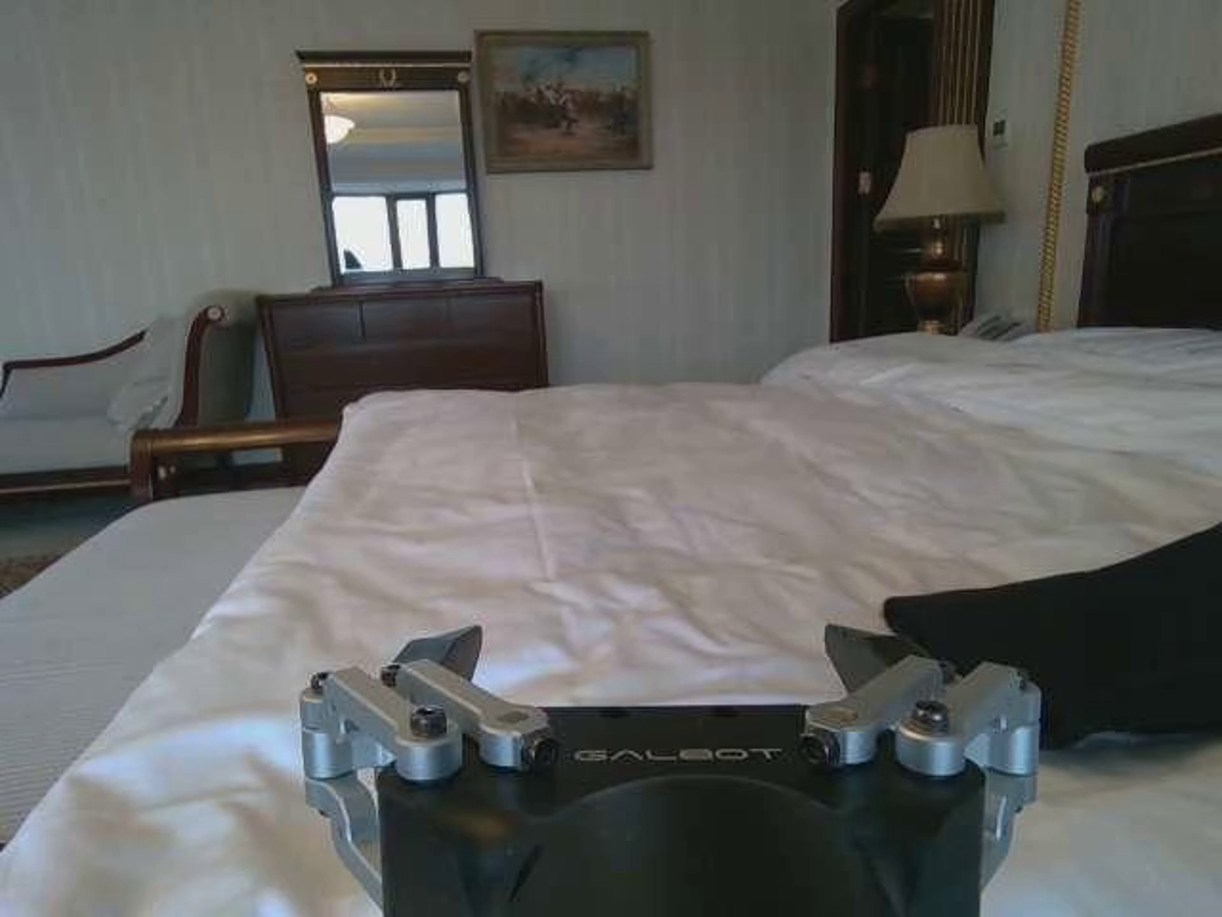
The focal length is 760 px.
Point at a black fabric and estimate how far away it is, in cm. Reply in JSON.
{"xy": [1100, 677], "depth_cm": 42.4}
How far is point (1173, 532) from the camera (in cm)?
69.5
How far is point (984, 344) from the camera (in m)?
1.670
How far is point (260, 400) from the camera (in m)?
3.378
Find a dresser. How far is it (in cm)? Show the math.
Location: (340, 342)
Edges: (268, 360), (542, 325)
Span in pixels = √((542 - 268)² + (360 - 325)²) = 276 px
Actual span ≈ 113.3 cm
Depth = focal length · actual span / span in pixels = 760 · 113.3 / 276 = 312.0 cm
